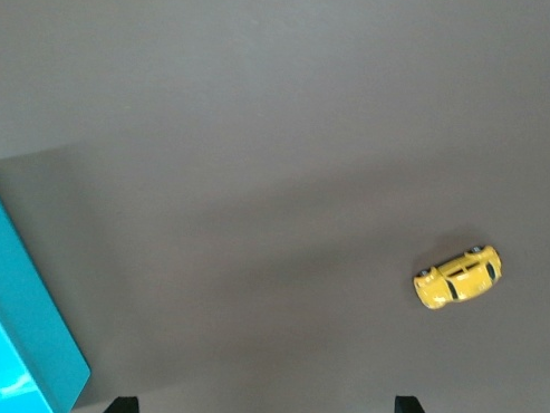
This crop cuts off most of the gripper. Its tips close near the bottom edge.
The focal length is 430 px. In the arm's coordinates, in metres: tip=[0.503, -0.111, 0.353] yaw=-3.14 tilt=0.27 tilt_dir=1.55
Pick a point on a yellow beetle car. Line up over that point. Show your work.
Yellow beetle car: pixel (464, 277)
Where the gripper would land: (287, 186)
Error right in the picture: about 0.205 m
Error up in the picture: about -0.103 m
Picture right, in the arm's axes = (cos(yaw), sin(yaw)) = (cos(-3.14), sin(-3.14)) = (-1.000, -0.002)
Picture up, in the arm's axes = (-sin(yaw), cos(yaw)) = (0.002, -1.000)
Move = error right * picture right + error up * picture up = 0.205 * (-1.000, -0.002) + (-0.103) * (0.002, -1.000) = (-0.205, 0.103) m
Goal = tip + move = (0.503, -0.111) + (-0.205, 0.103) = (0.298, -0.008) m
Length of the move = sqrt((-0.205)^2 + 0.103^2) = 0.229 m
Lined up before the move (within 0.02 m)? 0.229 >= 0.02, so no
